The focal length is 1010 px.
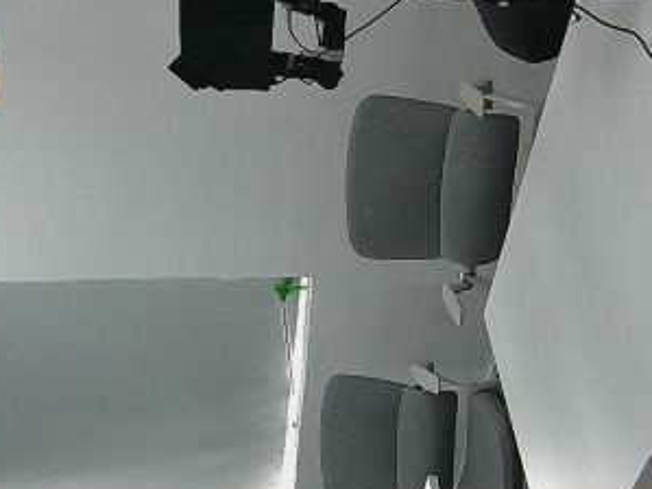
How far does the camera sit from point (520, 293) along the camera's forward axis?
165.6cm

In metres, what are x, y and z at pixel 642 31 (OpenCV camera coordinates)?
(0.373, -0.251, 1.190)

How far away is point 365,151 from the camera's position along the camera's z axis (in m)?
2.551

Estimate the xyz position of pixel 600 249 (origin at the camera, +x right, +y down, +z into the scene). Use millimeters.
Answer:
(361, 7, 1327)

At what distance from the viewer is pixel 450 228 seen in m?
2.610

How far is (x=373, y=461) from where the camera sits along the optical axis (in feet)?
10.506

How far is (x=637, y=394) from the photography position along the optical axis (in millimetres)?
1220

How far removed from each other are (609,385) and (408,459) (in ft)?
6.237

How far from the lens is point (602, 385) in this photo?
4.345 ft

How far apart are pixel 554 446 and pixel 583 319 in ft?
0.742

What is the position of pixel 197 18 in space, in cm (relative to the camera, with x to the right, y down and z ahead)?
(-16.2, -28.5, 126.9)

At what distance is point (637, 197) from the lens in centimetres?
121.2

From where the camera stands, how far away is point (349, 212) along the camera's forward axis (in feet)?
8.636

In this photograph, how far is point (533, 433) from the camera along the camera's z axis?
160.2cm
